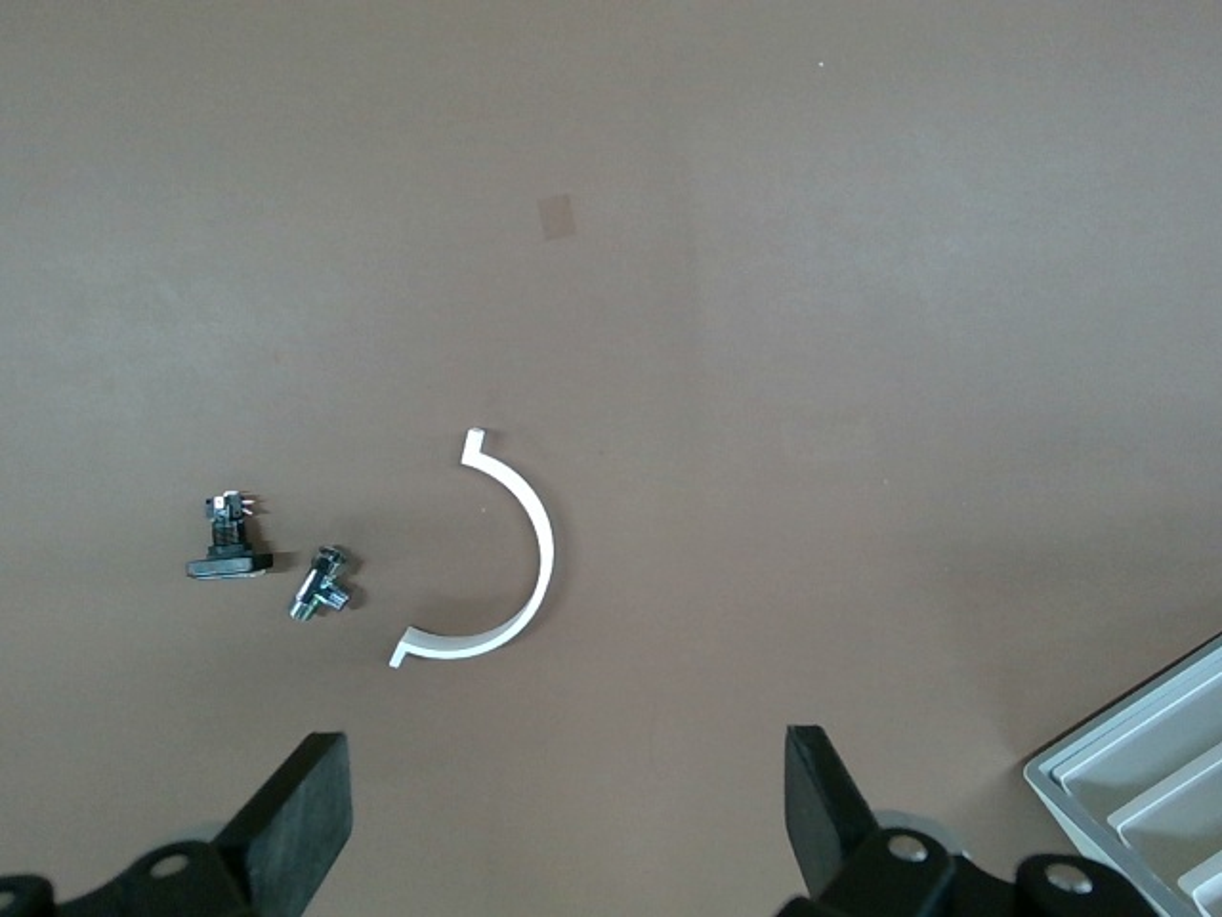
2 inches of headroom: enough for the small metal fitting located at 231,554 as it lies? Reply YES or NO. YES
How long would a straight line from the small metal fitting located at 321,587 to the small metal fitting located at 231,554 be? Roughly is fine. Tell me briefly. Roughly 3 inches in a straight line.
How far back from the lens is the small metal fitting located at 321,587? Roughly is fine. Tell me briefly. It's about 22 inches away.
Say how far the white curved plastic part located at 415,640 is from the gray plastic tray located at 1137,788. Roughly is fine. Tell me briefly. It's about 22 inches.
